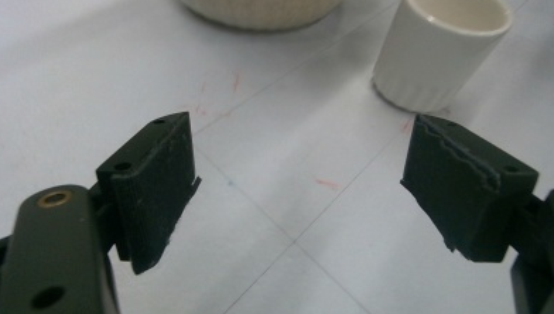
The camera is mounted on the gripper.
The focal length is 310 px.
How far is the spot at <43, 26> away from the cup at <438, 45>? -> ~29.3 centimeters
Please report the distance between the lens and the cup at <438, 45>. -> Close to 17.6 centimeters.
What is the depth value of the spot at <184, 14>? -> Close to 27.2 centimeters.
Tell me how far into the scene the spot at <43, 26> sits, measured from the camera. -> It's about 24.7 centimeters away.
